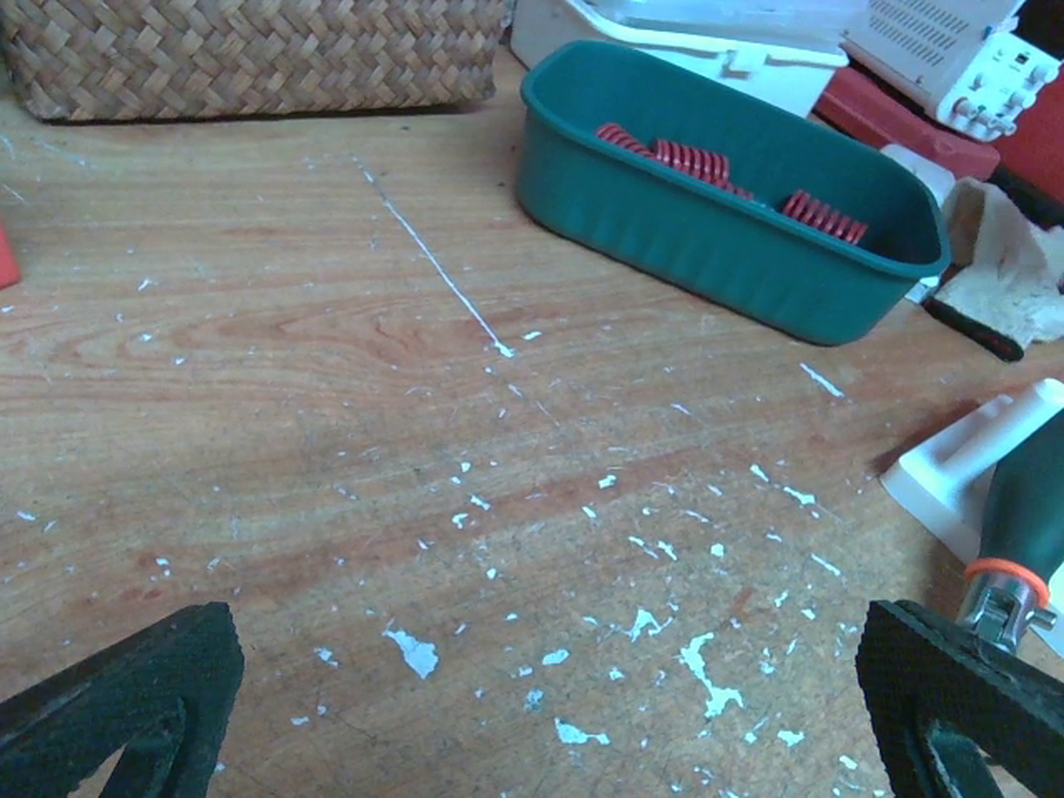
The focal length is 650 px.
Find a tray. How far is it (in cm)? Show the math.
Position in the image: (715, 250)
Edges: (525, 109), (919, 279)
Span in pixels = √((919 − 525)² + (279 − 109)²) = 429 px
True span ≈ 21.4 cm
Depth = focal length × true span ÷ span in pixels = 650 × 21.4 ÷ 429 = 32.4 cm
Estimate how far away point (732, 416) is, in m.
0.30
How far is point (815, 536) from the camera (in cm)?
26.6
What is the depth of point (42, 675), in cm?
16.4
